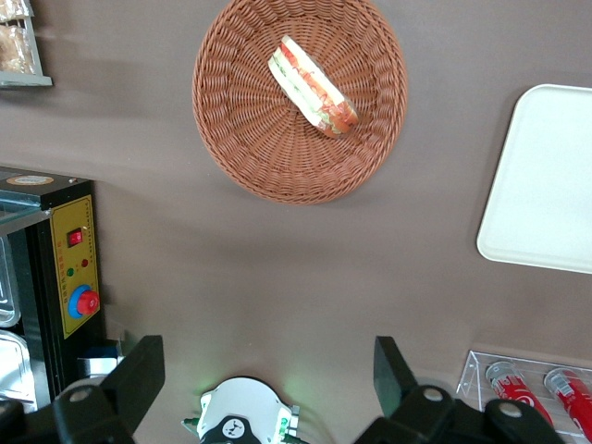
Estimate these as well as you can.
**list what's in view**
wicker basket, sandwich, white tray, red cans, clear bin, machine with buttons, gripper, white device, packaged items

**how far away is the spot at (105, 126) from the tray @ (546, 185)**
approx 0.69 m

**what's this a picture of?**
A robot's wrist view of a grey surface with a wrapped sandwich in a round wicker basket, a white tray, some red cans and a black and yellow machine.

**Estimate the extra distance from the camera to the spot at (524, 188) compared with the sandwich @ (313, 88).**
Close to 0.11 m.

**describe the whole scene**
A grey surface holds a round woven basket with a wrapped sandwich in it, and a plain white tray sits to the right. On the left is a black machine with a yellow control panel, and at the lower right there are red cans in a clear container. Black gripper fingers and a white rounded device show along the bottom edge.

